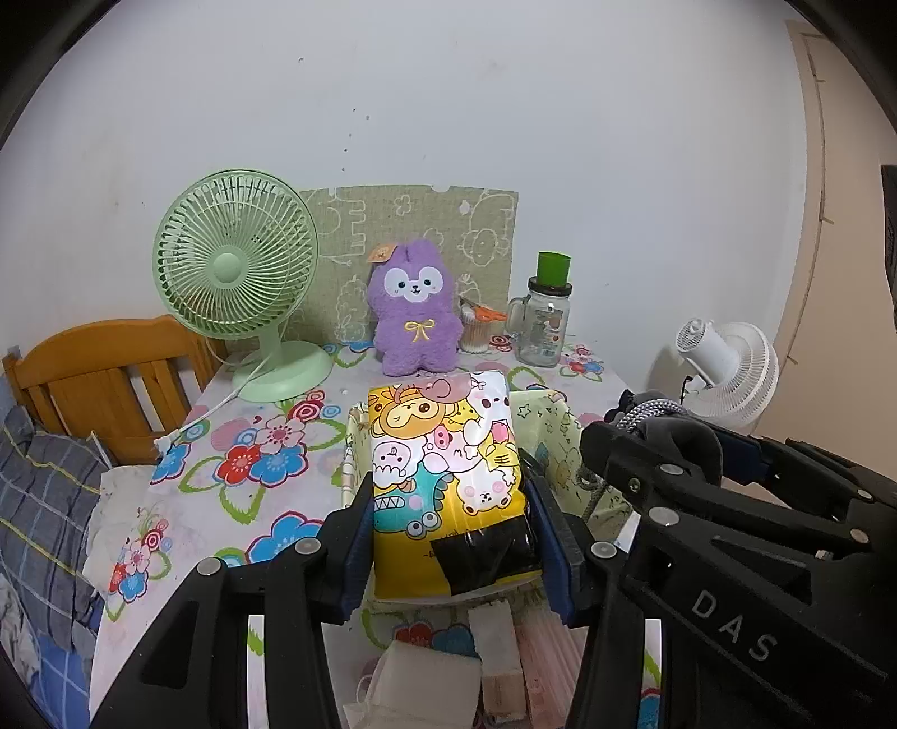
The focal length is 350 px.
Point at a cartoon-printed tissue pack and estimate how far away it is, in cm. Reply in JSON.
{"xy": [449, 522], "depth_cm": 9.5}
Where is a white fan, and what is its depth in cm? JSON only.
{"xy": [733, 358], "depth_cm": 59.1}
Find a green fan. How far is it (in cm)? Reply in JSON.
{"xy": [235, 254], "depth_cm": 29.9}
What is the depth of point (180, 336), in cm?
49.0
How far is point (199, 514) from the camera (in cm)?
27.4
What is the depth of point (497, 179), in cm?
51.2
